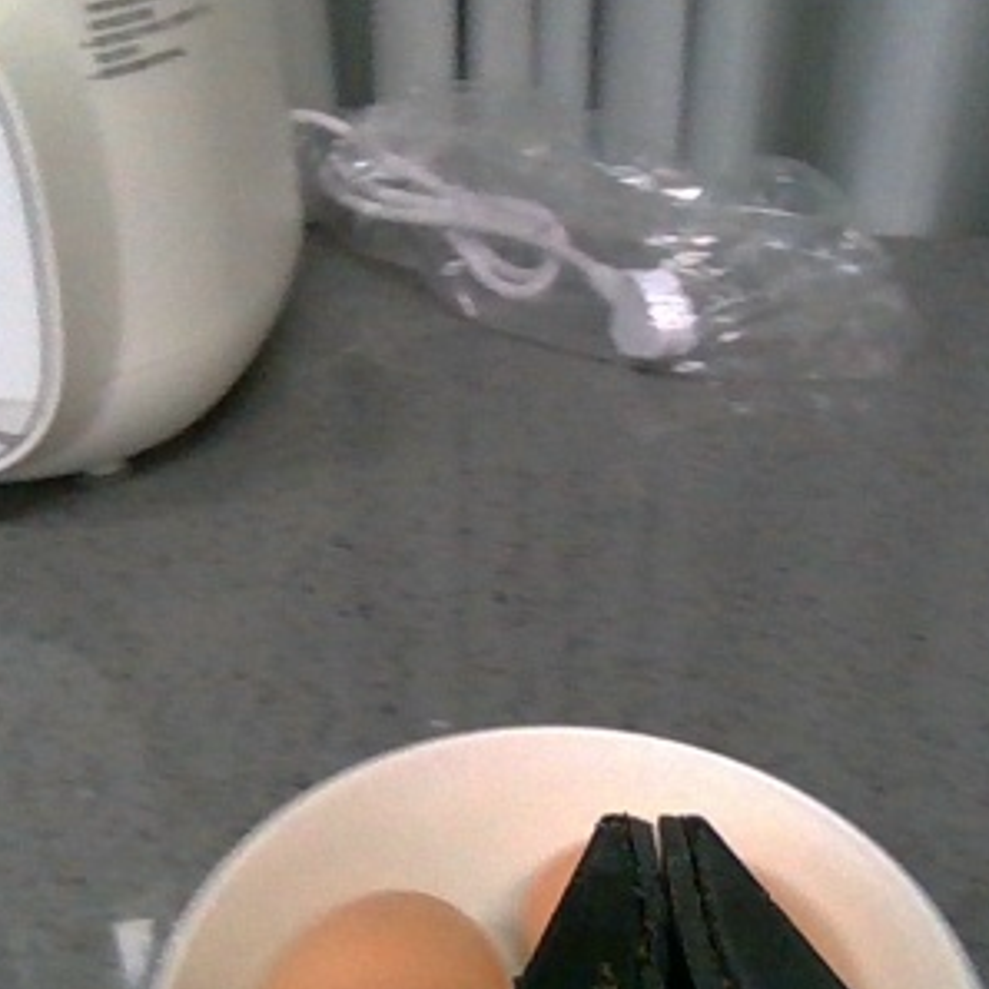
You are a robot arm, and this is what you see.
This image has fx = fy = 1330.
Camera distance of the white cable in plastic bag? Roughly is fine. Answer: 514 millimeters
